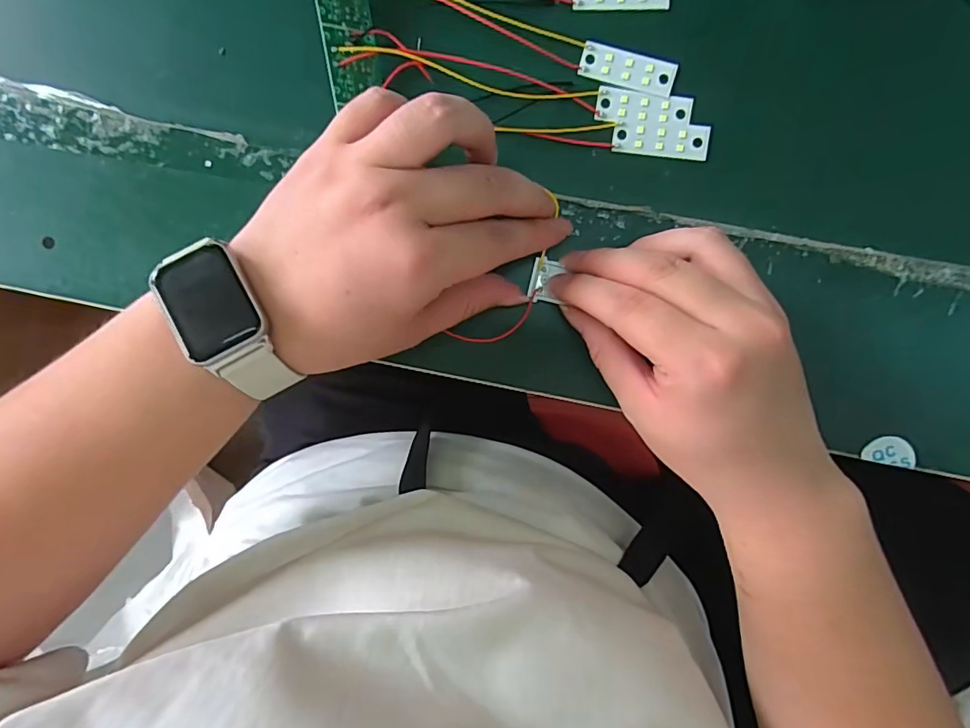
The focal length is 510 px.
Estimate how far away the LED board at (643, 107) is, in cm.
24.6
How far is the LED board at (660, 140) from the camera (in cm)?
24.8
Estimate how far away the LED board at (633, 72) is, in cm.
24.5
